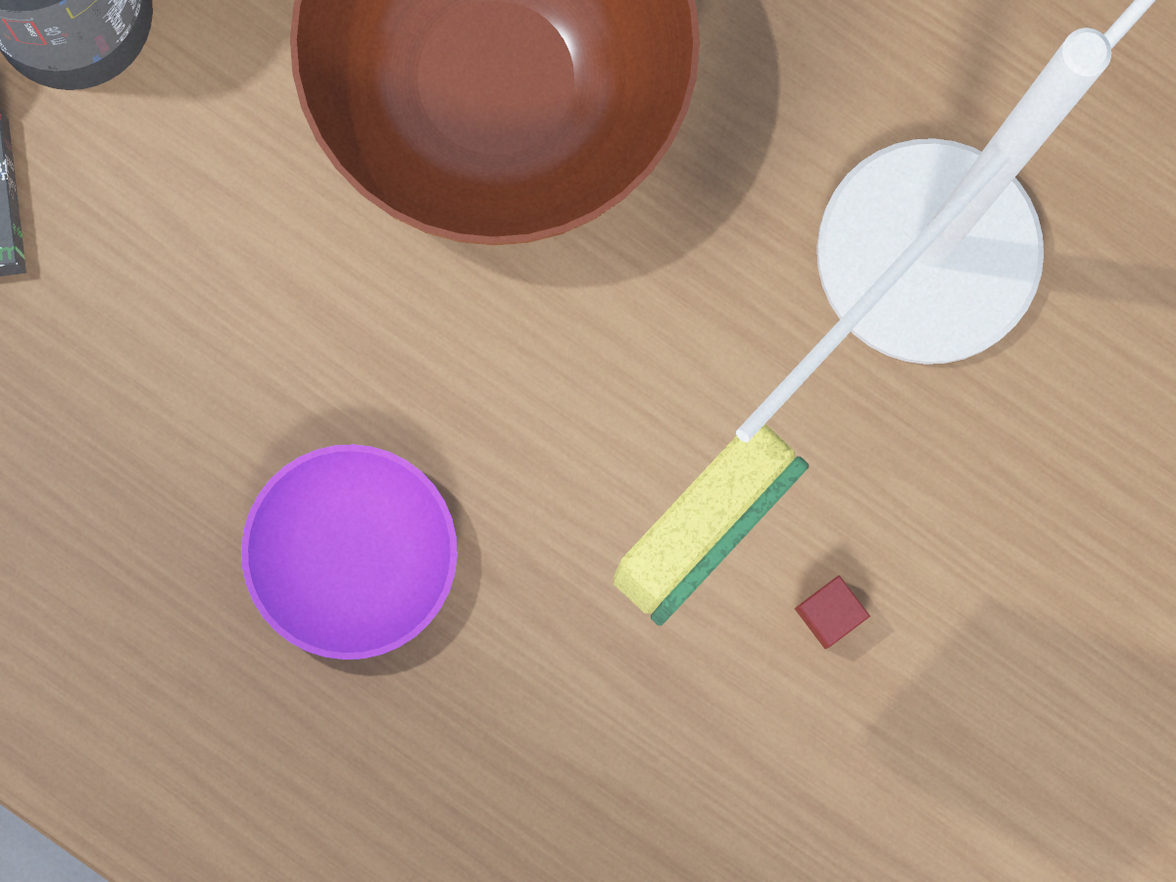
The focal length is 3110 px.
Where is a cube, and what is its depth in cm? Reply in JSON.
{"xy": [832, 612], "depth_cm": 140.6}
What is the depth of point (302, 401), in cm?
143.4
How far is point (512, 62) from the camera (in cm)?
144.9
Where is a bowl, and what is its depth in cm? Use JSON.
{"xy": [349, 552], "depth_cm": 142.3}
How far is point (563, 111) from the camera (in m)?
1.447
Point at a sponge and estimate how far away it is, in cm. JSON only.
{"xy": [707, 522], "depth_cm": 111.5}
